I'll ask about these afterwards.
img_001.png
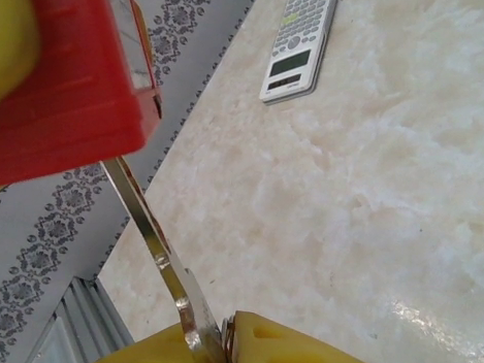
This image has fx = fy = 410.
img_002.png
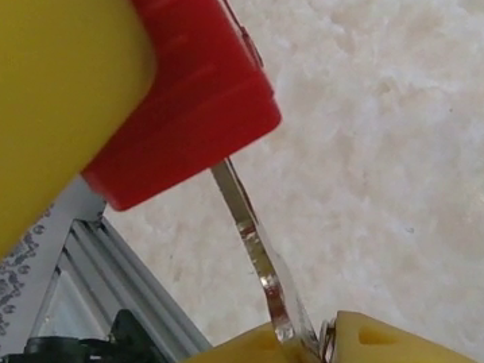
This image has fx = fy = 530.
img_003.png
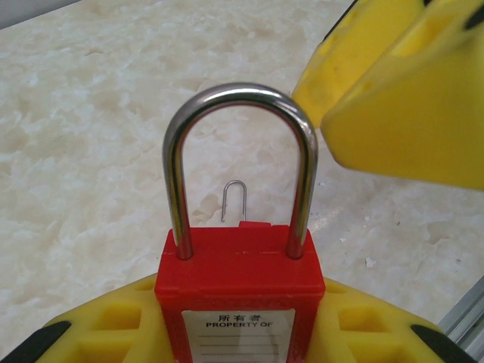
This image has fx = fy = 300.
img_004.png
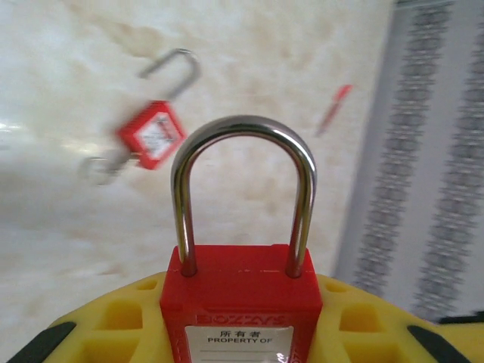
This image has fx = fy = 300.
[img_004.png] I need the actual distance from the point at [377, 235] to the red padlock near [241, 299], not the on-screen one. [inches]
The point at [377, 235] and the red padlock near [241, 299] sit about 28.6 inches from each other.

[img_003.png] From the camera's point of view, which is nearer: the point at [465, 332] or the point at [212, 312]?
Between the point at [465, 332] and the point at [212, 312], the lens is nearest to the point at [212, 312].

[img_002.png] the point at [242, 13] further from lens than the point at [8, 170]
yes

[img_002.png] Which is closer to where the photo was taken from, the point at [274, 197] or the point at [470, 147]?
From the camera's viewpoint, the closer of the point at [274, 197] and the point at [470, 147] is the point at [470, 147].

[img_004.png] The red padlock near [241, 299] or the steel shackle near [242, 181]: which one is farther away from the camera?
Between the red padlock near [241, 299] and the steel shackle near [242, 181], the greater distance from the camera belongs to the steel shackle.

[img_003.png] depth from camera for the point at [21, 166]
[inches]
The estimated depth of the point at [21, 166] from the camera is 15.1 inches.

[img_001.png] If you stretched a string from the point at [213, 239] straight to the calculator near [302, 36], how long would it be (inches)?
From the point at [213, 239] to the calculator near [302, 36] it is 10.5 inches.

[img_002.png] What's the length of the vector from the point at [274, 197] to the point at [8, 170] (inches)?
The real-world distance between the point at [274, 197] and the point at [8, 170] is approximately 16.6 inches.

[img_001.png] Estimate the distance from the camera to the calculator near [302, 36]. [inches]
The distance between the lens and the calculator near [302, 36] is 19.6 inches.

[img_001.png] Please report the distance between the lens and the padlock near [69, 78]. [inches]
In camera coordinates, the padlock near [69, 78] has a depth of 1.6 inches.

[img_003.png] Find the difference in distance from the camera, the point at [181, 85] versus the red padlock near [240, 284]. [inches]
The point at [181, 85] sits deeper in the scene than the red padlock near [240, 284], by 15.1 inches.

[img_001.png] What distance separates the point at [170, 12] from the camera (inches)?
Relative to the camera, the point at [170, 12] sits at a depth of 26.7 inches.

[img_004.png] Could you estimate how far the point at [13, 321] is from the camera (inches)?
The estimated depth of the point at [13, 321] from the camera is 8.0 inches.

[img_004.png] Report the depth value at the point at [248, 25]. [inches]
The point at [248, 25] sits 12.8 inches from the camera.

